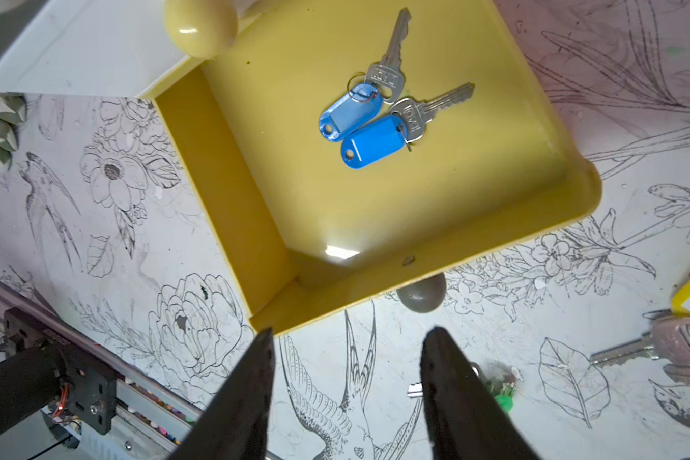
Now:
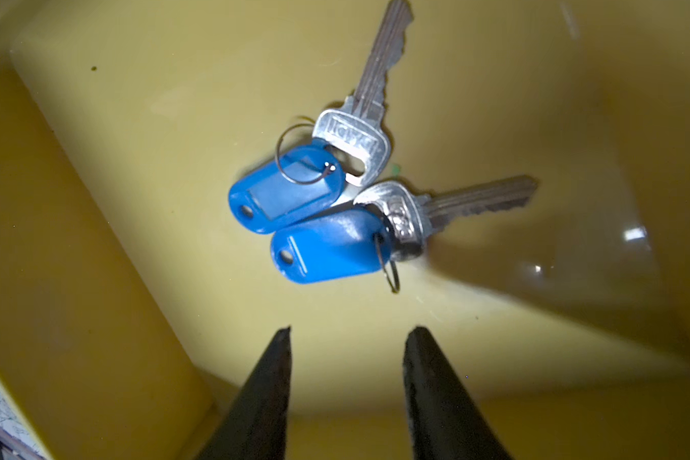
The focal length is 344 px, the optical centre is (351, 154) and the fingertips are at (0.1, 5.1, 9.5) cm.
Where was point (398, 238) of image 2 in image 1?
[410, 129]
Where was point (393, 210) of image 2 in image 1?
[407, 113]
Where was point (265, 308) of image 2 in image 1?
[337, 193]
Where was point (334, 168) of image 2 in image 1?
[376, 95]
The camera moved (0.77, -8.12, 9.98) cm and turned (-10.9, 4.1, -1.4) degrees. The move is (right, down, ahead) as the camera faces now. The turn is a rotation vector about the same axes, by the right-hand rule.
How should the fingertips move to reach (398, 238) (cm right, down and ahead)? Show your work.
Match in image 1: (410, 129)
Lens distortion: small
Without the rotation = (410, 129) rotated by (10.9, -4.1, 1.4) degrees = (388, 63)
Shift in y = 63 − 238 = -175 px
Pixels from centre = 63 − 154 = -91 px
Depth = (focal length × move down − pixels from centre × move ahead) ÷ shift = (344 × (-8.12) − (-91) × 9.98) ÷ (-175) = (-2793.28 − (-908.18)) ÷ (-175) = -1885.1 ÷ (-175) = 10.8 cm
Right of the camera ≈ 1.5 cm
Down from the camera ≈ 2.4 cm
Offset = (right, down, depth) − fingertips = (1.5, 2.4, 10.8) − (0.1, 5.1, 9.5) = (1.4, -2.7, 1.3) cm
Would closing now pinch that exact spot? no
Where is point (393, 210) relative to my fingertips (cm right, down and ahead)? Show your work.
Match in image 1: (407, 113)
Lens distortion: small
Without the rotation = (407, 113) rotated by (10.9, -4.1, 1.4) degrees = (386, 46)
Shift in y = 46 − 210 = -164 px
Pixels from centre = 46 − 154 = -108 px
Depth = (focal length × move down − pixels from centre × move ahead) ÷ shift = (344 × (-8.12) − (-108) × 9.98) ÷ (-164) = (-2793.28 − (-1077.84)) ÷ (-164) = -1715.44 ÷ (-164) = 10.5 cm
Right of the camera = (x − centre x) × depth ÷ focal length = (393 − 351) × 10.5 ÷ 344 = 1.3 cm
Down from the camera = (y − centre y) × depth ÷ focal length = (210 − 154) × 10.5 ÷ 344 = 1.7 cm
Offset = (right, down, depth) − fingertips = (1.3, 1.7, 10.5) − (0.1, 5.1, 9.5) = (1.2, -3.4, 1.0) cm
Would closing now pinch that exact spot? no
